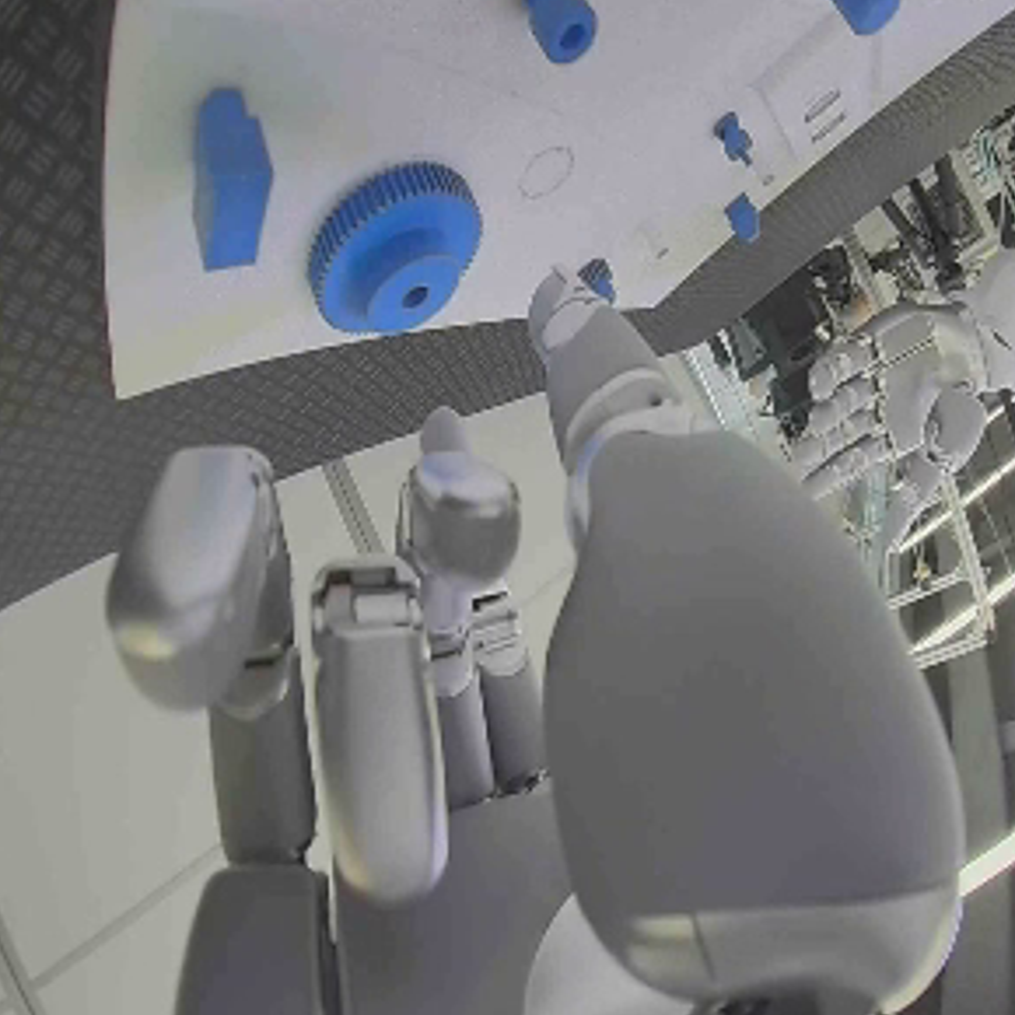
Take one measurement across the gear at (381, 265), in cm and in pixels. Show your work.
Actual span ≈ 5.7 cm
Edge pixels: (327, 320), (463, 184)
Apparent span = √((463 - 327)² + (320 - 184)²) = 192 px
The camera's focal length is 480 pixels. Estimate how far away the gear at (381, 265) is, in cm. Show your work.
Distance = focal length × actual span / apparent span = 480 × 5.7 / 192 = 14.2 cm
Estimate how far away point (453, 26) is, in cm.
8.9
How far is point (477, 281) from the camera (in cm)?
21.5
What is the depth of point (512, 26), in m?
0.10
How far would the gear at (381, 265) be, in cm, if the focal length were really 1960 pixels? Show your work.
Distance = focal length × actual span / apparent span = 1960 × 5.7 / 192 = 58.2 cm
